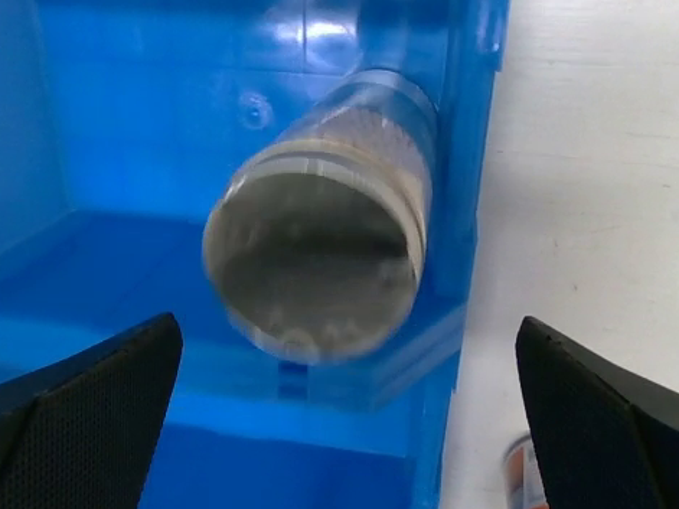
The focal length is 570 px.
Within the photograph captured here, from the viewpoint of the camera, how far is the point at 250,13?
0.26 meters

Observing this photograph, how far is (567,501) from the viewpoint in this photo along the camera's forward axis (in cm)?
10.8

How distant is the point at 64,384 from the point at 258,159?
69 millimetres

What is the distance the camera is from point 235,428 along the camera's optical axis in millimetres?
378

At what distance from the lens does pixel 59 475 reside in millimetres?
95

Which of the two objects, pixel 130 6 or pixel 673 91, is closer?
pixel 673 91

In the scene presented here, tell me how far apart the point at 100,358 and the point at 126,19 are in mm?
218

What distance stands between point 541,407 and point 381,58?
0.19 metres

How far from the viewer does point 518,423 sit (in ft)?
1.11

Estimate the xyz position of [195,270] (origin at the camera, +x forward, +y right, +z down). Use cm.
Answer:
(27.0, -6.8, 0.8)

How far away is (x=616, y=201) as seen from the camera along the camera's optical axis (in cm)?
27.2

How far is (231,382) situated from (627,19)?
0.23m

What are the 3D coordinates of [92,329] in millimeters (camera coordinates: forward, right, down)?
(228, -97, 30)

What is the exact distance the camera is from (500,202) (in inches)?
11.16

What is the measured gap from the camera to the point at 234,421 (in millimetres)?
376

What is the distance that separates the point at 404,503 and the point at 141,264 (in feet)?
0.65

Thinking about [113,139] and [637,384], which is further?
[113,139]

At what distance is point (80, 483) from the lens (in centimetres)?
10.1

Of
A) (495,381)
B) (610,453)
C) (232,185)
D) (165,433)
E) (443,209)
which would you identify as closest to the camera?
(610,453)

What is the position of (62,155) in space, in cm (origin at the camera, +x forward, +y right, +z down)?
(31.3, -14.9, -5.4)

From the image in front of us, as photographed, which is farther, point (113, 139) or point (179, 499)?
point (179, 499)

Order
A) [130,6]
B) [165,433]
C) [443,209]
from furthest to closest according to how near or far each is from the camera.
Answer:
1. [165,433]
2. [130,6]
3. [443,209]

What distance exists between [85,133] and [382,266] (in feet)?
0.75
